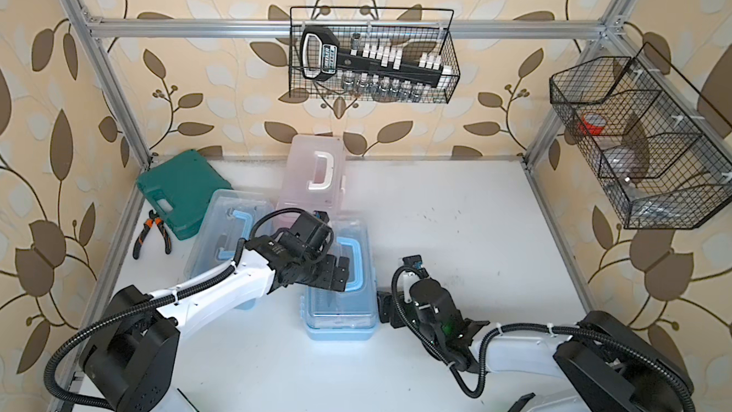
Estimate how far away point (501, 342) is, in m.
0.608
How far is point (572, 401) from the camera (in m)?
0.539
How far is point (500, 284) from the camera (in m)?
0.968
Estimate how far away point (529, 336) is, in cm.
55.2
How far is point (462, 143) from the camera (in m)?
1.205
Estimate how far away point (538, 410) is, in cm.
60.9
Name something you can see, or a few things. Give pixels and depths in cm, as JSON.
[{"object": "green plastic tool case", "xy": [187, 182], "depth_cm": 111.2}, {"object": "red tape roll", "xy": [592, 123], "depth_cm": 82.0}]
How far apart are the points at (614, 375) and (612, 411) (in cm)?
3.8
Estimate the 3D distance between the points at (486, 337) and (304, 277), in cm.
30.5
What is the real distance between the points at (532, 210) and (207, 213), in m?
0.867
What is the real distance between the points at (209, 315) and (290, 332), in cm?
41.4
